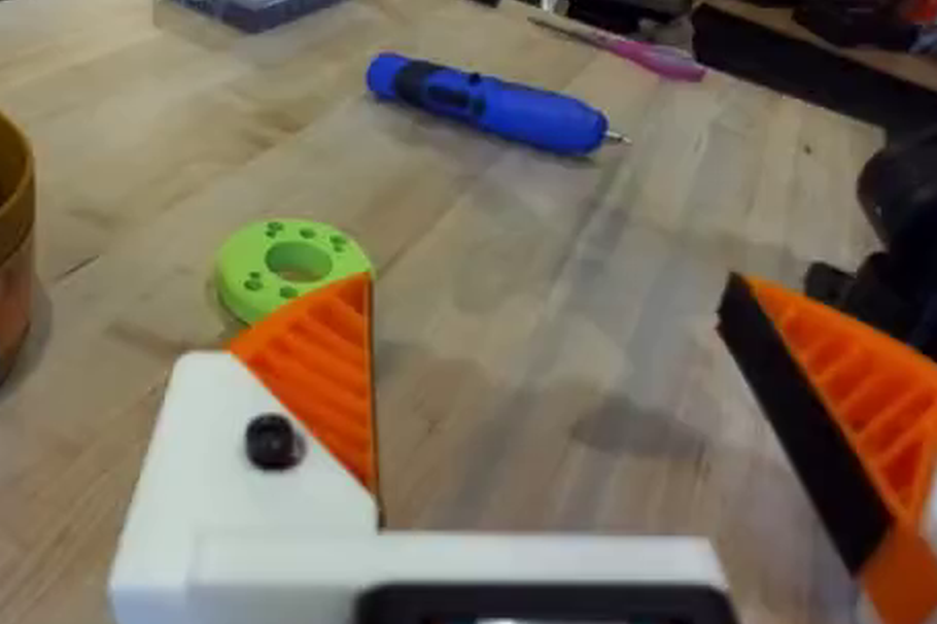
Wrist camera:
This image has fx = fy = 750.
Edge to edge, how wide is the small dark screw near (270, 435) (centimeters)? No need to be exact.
1 centimeter

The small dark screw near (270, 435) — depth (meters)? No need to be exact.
0.16 meters

